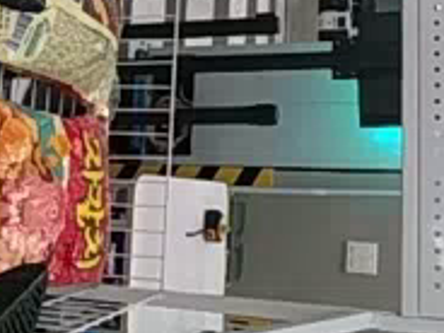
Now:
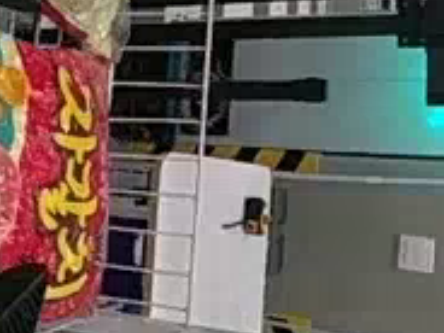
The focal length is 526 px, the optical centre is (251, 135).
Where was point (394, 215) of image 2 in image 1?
[340, 223]
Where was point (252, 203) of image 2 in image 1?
[211, 215]
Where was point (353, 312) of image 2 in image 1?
hidden
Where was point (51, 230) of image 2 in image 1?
[82, 227]
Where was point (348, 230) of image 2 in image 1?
[301, 238]
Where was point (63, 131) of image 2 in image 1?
[86, 168]
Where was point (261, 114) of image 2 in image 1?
[220, 136]
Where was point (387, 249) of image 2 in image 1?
[336, 254]
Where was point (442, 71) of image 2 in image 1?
[371, 98]
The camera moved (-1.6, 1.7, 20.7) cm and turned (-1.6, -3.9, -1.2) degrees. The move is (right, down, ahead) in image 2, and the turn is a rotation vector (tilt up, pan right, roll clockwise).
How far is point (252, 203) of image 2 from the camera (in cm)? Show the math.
In image 1: (211, 215)
Lens distortion: small
Without the rotation = (211, 215) rotated by (1.6, 3.9, 1.2) degrees = (245, 199)
Parallax in x = 245 - 252 = -7 px, too small to triangulate
Depth ≈ 112.5 cm
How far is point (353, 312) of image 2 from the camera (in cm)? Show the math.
In image 1: hidden, so can't triangulate
Depth ≈ 190.5 cm
